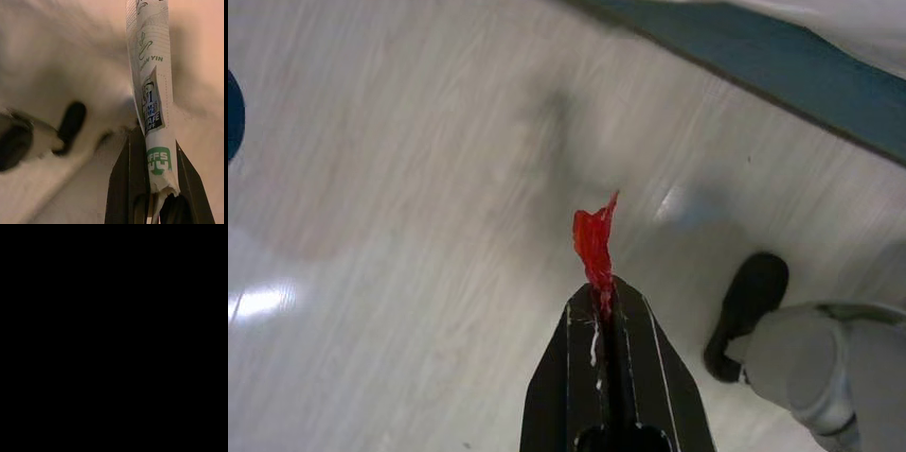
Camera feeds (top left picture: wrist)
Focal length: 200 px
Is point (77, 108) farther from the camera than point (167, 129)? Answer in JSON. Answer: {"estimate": true}
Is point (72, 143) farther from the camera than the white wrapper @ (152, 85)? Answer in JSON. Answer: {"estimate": true}
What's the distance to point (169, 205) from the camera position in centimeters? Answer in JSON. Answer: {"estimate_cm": 6.5}
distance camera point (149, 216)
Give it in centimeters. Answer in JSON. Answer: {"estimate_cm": 6.7}
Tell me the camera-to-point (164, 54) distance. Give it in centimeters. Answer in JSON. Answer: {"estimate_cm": 8.4}
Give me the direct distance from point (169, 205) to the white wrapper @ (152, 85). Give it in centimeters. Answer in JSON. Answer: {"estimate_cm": 4.3}
